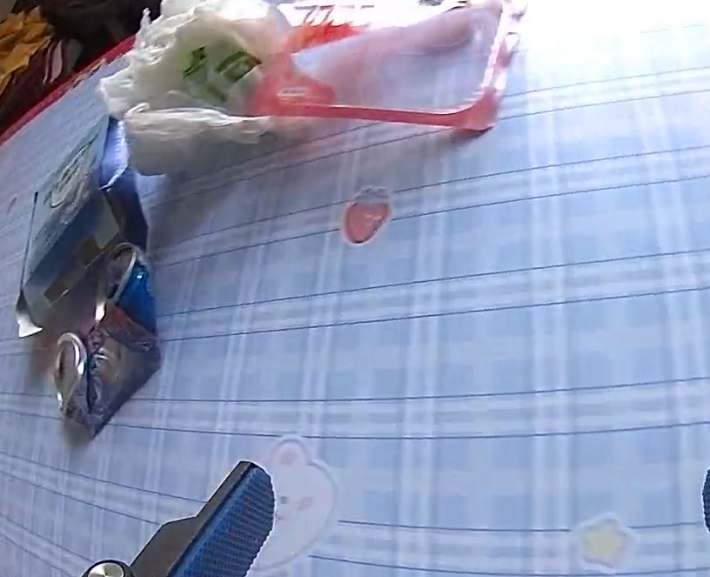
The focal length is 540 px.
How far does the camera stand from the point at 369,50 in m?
0.30

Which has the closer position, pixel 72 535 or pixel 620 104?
pixel 620 104

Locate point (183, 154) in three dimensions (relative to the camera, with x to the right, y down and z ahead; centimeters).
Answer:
(-11.3, -8.4, 32.4)

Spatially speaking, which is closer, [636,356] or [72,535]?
[636,356]

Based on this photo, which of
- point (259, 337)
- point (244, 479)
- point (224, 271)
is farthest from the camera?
point (224, 271)

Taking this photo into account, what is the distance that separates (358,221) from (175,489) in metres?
0.17

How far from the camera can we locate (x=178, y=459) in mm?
259

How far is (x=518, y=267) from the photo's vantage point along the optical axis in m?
0.21

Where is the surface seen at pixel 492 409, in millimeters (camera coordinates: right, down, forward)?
(50, 45, 189)

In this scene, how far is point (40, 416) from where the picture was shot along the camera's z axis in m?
0.35

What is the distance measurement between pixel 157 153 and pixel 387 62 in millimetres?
155

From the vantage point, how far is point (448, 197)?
0.791 ft

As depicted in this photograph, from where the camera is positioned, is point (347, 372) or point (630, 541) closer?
point (630, 541)

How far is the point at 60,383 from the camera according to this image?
319 millimetres

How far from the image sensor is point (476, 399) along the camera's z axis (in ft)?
0.64

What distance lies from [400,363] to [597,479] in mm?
91

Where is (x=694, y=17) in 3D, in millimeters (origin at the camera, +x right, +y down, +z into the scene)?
(171, -150, 217)

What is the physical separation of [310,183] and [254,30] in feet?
0.35

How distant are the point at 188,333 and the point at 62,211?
0.606 ft

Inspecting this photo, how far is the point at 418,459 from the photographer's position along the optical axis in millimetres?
196

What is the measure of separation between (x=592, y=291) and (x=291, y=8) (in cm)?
20.8

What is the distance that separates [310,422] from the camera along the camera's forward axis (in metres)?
0.23

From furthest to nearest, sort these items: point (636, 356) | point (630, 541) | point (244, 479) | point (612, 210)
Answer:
point (612, 210), point (636, 356), point (630, 541), point (244, 479)
